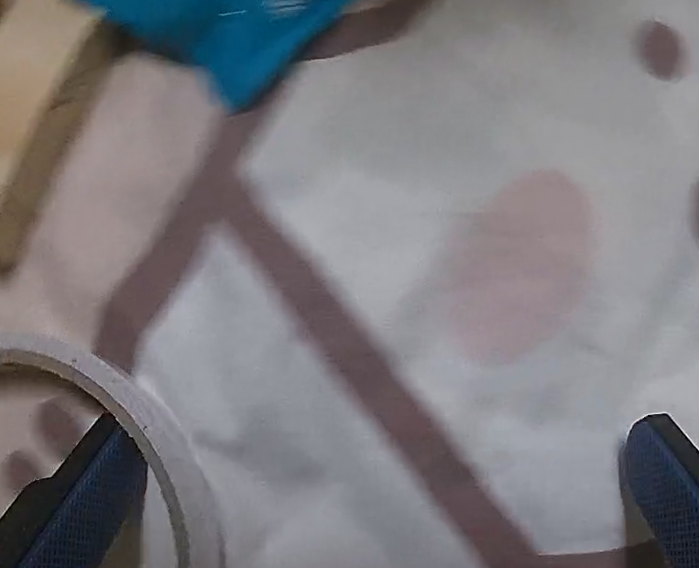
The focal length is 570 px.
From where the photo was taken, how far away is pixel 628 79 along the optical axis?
0.13 m

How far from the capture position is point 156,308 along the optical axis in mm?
117

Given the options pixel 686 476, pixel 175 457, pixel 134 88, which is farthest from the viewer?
pixel 134 88

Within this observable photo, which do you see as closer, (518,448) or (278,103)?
(518,448)

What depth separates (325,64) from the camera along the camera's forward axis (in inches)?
5.31

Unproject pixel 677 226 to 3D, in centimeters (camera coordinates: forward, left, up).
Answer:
(12.2, -8.0, 1.3)

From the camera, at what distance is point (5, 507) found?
0.341ft

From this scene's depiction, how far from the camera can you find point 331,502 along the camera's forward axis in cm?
10.6

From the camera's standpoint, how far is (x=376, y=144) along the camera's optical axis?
0.421 feet

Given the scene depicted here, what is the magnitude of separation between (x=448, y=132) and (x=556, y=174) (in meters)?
0.03

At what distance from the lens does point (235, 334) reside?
0.12m

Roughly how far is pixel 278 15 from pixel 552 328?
0.325ft

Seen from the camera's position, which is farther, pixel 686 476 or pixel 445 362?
pixel 445 362

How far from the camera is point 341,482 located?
0.351 feet

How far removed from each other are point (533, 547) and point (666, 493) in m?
0.03

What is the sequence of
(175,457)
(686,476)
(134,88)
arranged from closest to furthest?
(686,476) → (175,457) → (134,88)

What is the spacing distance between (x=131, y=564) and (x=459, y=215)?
0.342 feet

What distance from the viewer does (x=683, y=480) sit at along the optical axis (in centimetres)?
8.1

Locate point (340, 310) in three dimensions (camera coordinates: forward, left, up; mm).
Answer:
(117, 2, -5)

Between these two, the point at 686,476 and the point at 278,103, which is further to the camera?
the point at 278,103

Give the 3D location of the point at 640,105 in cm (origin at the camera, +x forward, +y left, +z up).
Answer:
(13.1, -7.7, 4.7)

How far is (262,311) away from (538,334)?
0.06 metres
